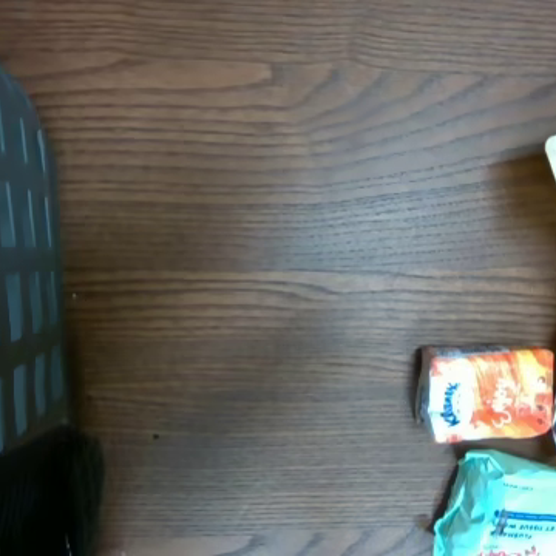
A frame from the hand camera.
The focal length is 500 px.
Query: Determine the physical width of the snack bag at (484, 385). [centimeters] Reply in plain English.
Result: Side to side, the width of the snack bag at (484, 385) is about 5.3 centimetres.
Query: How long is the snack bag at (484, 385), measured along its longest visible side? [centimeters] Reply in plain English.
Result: Lengthwise, the snack bag at (484, 385) comes in at around 7.9 centimetres.
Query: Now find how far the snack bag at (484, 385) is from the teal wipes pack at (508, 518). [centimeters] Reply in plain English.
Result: The actual distance between the teal wipes pack at (508, 518) and the snack bag at (484, 385) is close to 8.1 centimetres.
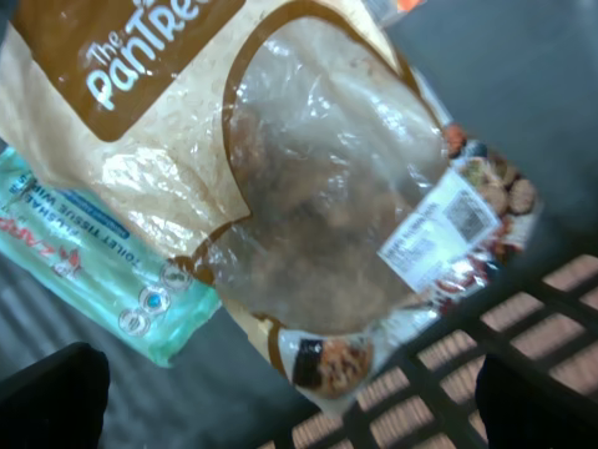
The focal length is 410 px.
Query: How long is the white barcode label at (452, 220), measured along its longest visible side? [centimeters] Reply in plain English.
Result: Lengthwise, the white barcode label at (452, 220) comes in at around 4.8 centimetres.
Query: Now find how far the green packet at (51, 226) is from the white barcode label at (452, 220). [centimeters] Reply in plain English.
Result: The actual distance between the white barcode label at (452, 220) and the green packet at (51, 226) is close to 17.2 centimetres.
